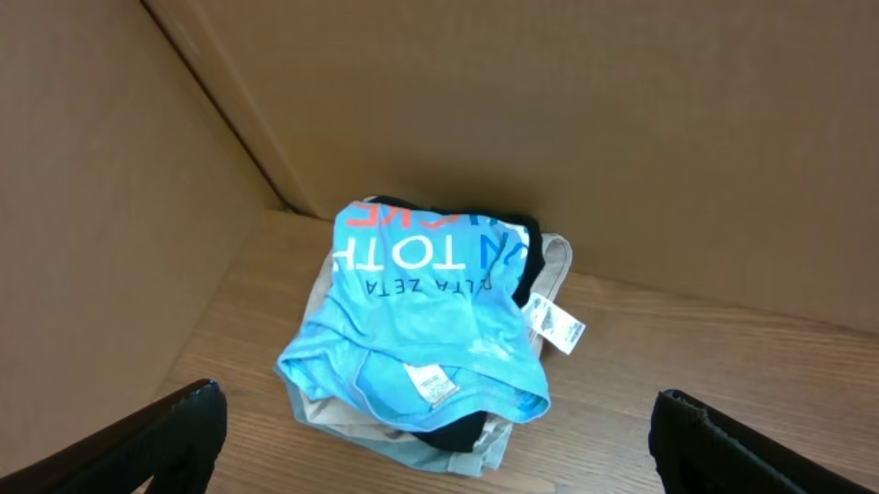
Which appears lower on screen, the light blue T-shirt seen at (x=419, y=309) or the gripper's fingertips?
the gripper's fingertips
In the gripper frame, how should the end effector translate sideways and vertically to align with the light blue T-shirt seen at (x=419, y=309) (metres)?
left by 0.019 m, then down by 0.159 m
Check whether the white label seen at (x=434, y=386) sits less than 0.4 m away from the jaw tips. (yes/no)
yes
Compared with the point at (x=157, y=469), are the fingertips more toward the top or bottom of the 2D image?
top
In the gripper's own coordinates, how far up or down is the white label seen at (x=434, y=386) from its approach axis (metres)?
down by 0.196 m
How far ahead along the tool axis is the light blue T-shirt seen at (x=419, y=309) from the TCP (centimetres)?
~27.3 cm
